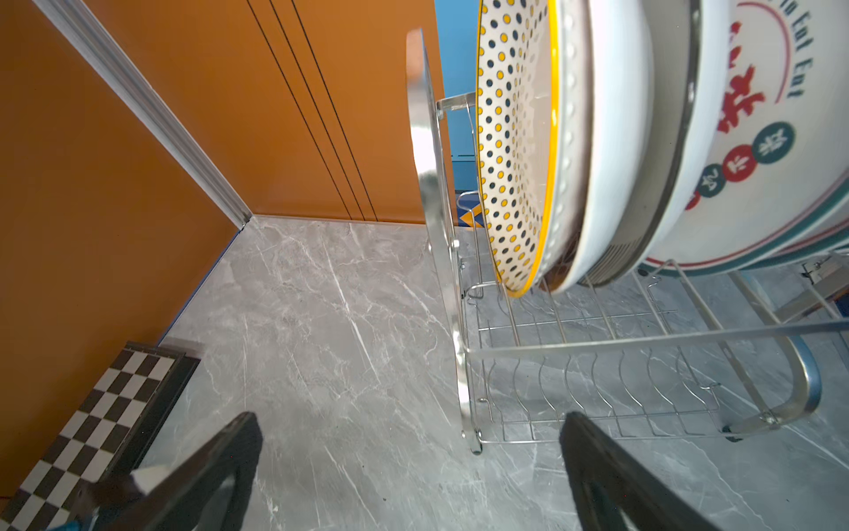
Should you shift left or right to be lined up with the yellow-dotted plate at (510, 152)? right
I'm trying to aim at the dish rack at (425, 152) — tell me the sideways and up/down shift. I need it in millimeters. right by 4, then up by 65
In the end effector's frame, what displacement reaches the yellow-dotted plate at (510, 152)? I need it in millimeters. right by 83, then up by 49, then forward by 217
